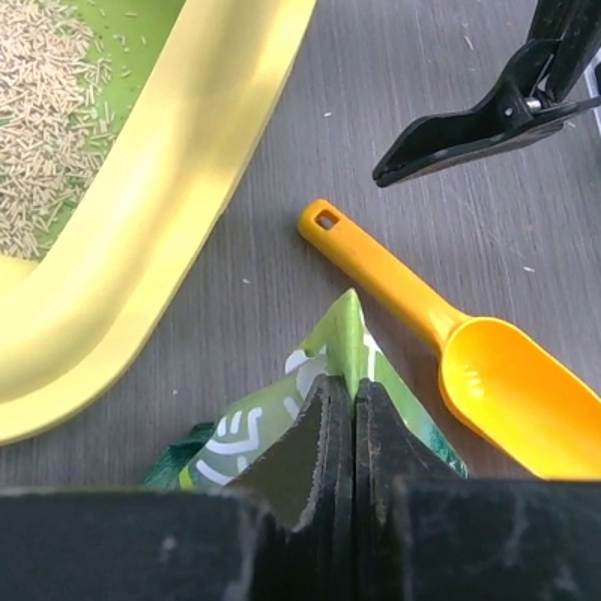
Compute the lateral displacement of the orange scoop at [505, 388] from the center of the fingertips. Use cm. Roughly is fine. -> It's 8 cm right.
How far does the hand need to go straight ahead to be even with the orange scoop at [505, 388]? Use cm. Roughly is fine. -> Roughly 10 cm ahead of the tips.
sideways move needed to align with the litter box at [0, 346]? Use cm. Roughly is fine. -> Close to 11 cm left.
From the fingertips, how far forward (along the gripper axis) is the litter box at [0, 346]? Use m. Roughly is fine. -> 0.03 m.
